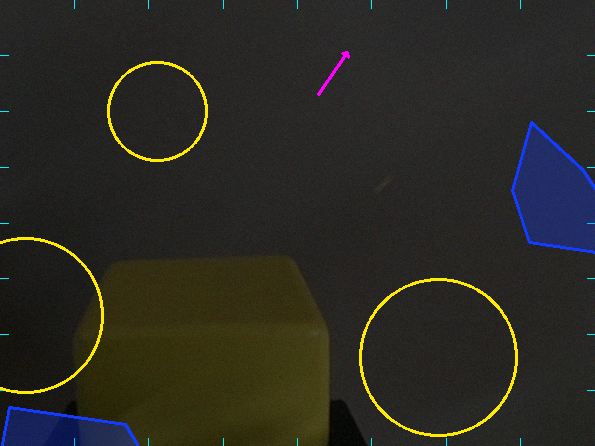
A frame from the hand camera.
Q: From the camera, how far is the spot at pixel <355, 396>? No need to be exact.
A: 47 centimetres
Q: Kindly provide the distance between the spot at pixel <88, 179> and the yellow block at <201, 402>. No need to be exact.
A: 27 centimetres
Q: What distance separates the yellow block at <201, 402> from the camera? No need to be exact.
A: 12 centimetres
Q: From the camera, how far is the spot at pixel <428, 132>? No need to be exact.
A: 39 centimetres
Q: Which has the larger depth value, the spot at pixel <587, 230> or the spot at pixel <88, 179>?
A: the spot at pixel <587, 230>
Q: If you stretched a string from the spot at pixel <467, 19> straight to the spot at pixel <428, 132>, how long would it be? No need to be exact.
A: 7 centimetres
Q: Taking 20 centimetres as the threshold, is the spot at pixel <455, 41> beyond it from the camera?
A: yes
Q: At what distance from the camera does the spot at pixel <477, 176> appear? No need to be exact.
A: 41 centimetres
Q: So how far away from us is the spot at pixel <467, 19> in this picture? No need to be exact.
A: 36 centimetres
